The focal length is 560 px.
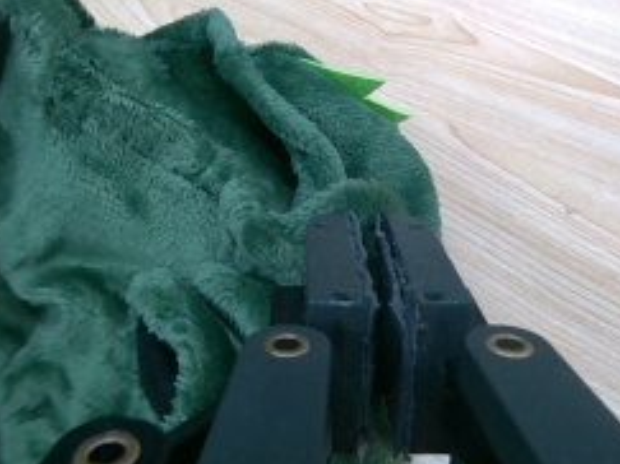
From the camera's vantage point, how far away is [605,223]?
19.0 centimetres

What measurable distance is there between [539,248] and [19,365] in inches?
6.63

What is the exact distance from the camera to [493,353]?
2.71 inches

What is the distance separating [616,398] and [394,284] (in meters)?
0.11

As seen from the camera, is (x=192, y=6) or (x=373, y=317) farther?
(x=192, y=6)

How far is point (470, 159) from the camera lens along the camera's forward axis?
0.21 meters

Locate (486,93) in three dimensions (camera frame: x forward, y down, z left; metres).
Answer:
(0.230, -0.058, -0.074)

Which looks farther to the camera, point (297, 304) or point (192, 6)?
point (192, 6)

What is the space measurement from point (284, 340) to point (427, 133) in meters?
0.17

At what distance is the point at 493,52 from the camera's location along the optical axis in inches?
9.51

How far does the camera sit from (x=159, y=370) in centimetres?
11.0

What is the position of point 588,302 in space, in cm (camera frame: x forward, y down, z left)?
(17.6, 2.2, -8.9)

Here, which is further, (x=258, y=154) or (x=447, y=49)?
(x=447, y=49)

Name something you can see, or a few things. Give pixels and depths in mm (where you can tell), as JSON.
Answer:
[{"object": "garment", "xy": [108, 172], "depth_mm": 137}, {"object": "bright green tag", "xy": [355, 80]}]

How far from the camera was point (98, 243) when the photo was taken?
139mm

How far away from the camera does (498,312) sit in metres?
0.18

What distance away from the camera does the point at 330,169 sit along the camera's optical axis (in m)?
0.12
